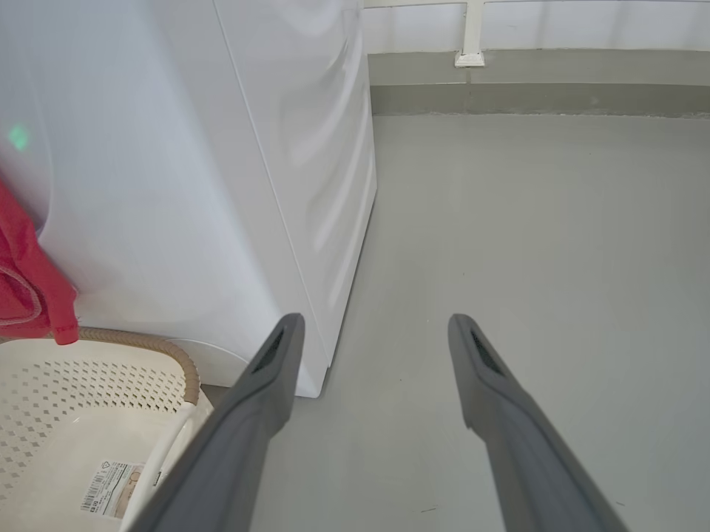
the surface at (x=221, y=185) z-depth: 21.5 cm
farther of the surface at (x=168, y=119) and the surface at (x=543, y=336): the surface at (x=543, y=336)
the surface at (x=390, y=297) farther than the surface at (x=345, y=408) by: 11.9 cm
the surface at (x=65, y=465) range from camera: 42.0 cm
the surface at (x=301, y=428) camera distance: 42.8 cm
